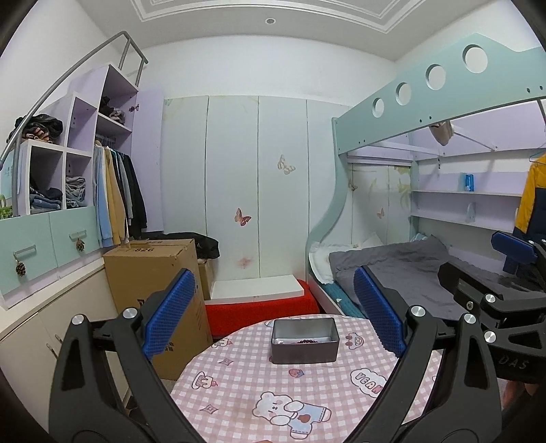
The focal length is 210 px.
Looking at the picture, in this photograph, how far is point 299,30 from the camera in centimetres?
140.0

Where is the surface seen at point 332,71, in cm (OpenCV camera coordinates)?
(53.3, -127.1, 158.5)

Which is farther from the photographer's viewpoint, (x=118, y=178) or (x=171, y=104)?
(x=171, y=104)

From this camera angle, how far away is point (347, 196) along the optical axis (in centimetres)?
166.8

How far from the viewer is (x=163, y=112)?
137.0cm

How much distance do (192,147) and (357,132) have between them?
3.830 feet

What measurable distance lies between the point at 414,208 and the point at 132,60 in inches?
119.42

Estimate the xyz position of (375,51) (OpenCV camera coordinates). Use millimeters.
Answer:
(1089, -1700, 1592)

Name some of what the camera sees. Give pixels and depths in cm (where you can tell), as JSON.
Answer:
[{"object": "table", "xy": [239, 381], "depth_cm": 31.3}, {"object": "metal tin", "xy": [305, 340]}]

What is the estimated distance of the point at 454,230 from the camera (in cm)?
128.0

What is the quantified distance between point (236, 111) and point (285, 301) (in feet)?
4.62

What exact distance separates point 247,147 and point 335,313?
4.175 ft

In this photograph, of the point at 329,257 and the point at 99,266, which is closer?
the point at 99,266

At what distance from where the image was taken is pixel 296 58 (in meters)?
1.52

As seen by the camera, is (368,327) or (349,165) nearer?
(368,327)

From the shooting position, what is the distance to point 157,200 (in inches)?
54.24

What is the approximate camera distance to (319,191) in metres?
1.63

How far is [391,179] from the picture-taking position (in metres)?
1.72
